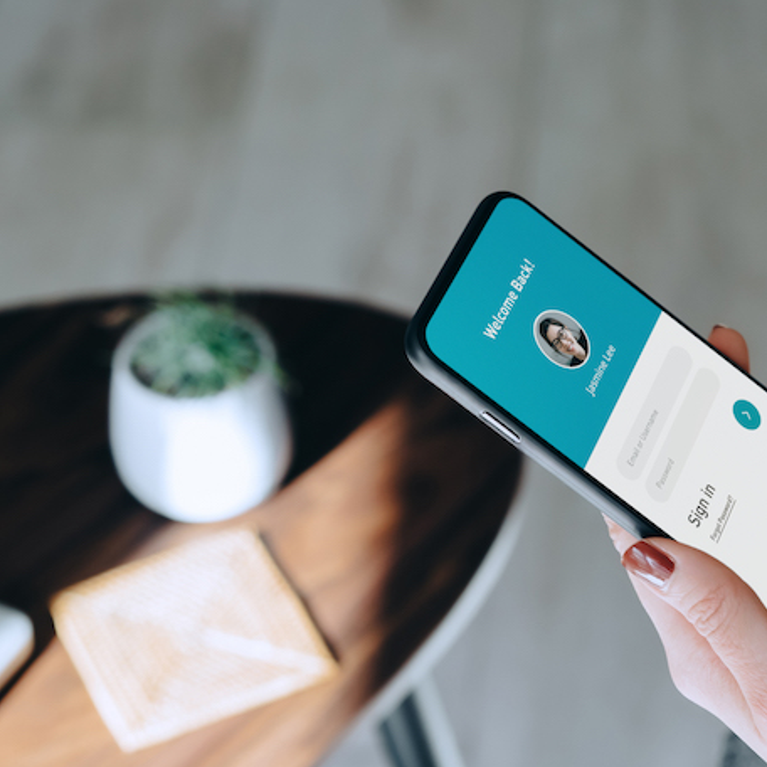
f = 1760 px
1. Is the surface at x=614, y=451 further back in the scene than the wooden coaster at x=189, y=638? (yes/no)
No.
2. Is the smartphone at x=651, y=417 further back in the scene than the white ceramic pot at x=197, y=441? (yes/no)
No.
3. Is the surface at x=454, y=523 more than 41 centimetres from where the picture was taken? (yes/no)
Yes.
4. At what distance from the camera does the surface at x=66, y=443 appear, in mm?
About 731 millimetres.
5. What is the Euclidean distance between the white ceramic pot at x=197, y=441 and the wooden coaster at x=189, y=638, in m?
About 0.074 metres.
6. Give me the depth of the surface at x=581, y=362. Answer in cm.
About 53.7 centimetres.
